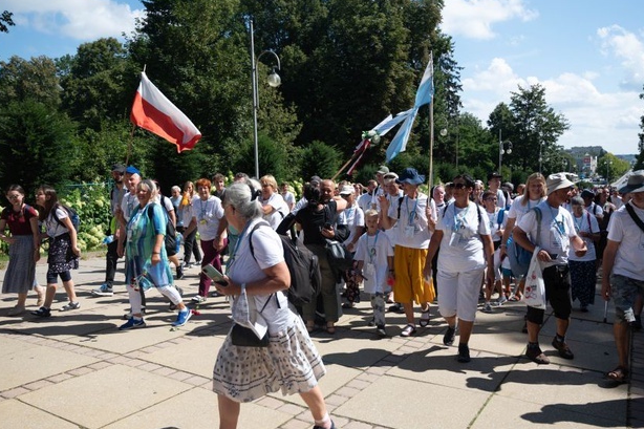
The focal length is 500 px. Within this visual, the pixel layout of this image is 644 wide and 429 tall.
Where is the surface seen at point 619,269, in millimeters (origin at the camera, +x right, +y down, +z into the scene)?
(2870, 526, 4759)

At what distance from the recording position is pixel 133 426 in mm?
3839

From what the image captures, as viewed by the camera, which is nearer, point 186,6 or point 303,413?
point 303,413

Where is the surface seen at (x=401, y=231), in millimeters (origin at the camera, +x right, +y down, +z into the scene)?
(991, 210, 6226)

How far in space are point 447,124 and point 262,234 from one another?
49170 mm

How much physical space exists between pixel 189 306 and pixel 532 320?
4.93 meters

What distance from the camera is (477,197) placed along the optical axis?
9.94 m

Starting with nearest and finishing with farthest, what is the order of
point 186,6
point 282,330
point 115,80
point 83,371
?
1. point 282,330
2. point 83,371
3. point 186,6
4. point 115,80

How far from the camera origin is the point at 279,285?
3.13m

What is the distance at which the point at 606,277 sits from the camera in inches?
191

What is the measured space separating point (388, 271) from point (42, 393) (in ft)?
13.2

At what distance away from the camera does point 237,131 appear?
2990 centimetres

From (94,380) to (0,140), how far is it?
10.7 m

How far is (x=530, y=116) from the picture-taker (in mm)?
60993

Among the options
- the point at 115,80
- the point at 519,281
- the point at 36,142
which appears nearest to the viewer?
the point at 519,281

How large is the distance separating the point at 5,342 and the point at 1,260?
6.60 meters

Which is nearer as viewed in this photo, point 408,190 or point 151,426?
point 151,426

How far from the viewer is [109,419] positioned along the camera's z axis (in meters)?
3.96

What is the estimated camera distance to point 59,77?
68.8m

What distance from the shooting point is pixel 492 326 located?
6.62 metres

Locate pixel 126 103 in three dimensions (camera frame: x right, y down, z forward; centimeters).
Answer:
(-1295, -736, 3364)

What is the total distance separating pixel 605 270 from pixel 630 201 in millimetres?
707

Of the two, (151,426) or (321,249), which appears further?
(321,249)
